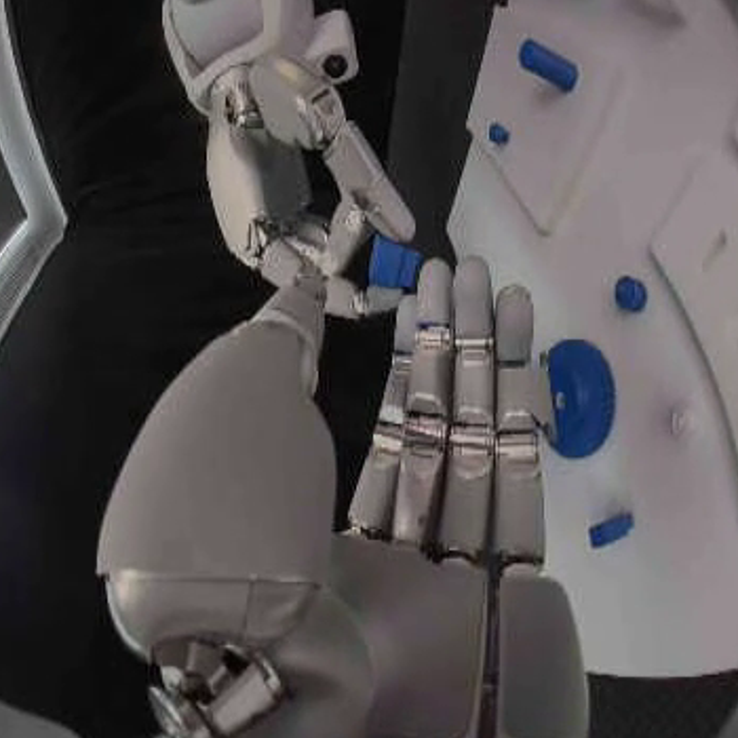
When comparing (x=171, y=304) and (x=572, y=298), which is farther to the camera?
(x=171, y=304)

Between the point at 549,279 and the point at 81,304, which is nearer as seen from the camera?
the point at 549,279

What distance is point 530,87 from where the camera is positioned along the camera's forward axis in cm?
14.8

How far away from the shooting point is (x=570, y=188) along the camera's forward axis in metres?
0.144

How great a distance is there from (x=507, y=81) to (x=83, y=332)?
1291 millimetres

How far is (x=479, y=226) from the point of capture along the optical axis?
265 millimetres

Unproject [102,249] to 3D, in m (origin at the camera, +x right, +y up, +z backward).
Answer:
(-1.244, 0.464, -0.942)

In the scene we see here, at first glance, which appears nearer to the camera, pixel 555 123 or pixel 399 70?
pixel 555 123

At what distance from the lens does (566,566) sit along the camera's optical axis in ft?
0.506

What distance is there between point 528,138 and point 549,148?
0.91 inches

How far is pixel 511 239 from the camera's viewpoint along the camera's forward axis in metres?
0.217

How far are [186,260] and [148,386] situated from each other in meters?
0.463

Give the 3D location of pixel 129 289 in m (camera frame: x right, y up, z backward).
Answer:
(-0.910, 0.250, -0.847)

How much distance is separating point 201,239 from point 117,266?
0.411 meters

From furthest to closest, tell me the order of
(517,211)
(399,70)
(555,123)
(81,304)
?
(81,304) → (399,70) → (517,211) → (555,123)

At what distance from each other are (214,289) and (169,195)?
0.742 meters

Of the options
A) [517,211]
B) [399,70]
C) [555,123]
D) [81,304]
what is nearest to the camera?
[555,123]

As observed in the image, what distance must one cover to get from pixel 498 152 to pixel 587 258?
106mm

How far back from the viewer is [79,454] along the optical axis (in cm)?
53.5

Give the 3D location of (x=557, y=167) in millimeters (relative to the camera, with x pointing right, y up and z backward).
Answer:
(121, 100, -145)

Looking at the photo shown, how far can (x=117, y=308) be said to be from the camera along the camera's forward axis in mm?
799

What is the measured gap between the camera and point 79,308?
0.771 metres

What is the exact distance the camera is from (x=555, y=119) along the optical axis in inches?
5.32
